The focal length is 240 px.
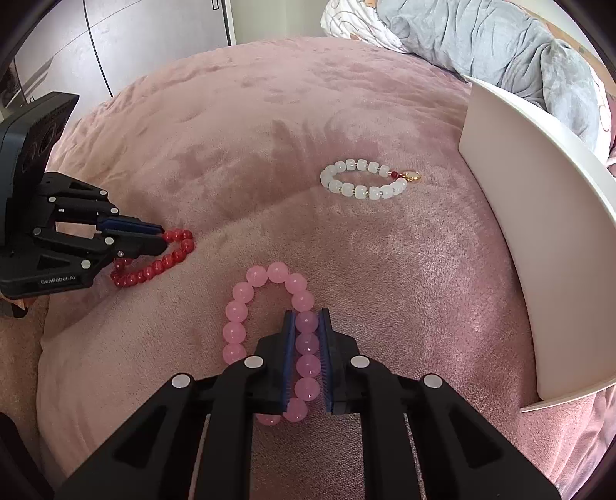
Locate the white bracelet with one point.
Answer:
(366, 180)

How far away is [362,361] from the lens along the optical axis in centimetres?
7.6

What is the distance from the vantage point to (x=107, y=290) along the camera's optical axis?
5.68 inches

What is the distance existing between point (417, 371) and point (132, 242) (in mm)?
201

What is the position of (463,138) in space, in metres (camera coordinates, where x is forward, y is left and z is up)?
(0.207, -0.182, 0.137)

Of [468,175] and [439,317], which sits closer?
[439,317]

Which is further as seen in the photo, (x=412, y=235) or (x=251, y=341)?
(x=412, y=235)

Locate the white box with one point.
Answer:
(539, 238)

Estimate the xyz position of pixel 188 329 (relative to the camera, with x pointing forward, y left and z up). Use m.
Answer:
(0.120, 0.069, -0.043)

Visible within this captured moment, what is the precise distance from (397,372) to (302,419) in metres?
0.052

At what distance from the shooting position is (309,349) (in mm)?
109

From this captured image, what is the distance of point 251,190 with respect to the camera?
0.608ft

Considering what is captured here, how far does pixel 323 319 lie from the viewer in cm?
10.9

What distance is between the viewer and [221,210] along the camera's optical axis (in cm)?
17.5

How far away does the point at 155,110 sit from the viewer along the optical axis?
303mm

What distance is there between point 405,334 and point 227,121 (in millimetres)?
303

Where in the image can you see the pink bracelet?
(238, 308)

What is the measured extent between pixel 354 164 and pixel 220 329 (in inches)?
6.76

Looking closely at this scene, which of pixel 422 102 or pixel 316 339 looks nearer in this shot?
pixel 316 339

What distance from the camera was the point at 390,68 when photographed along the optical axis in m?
0.422
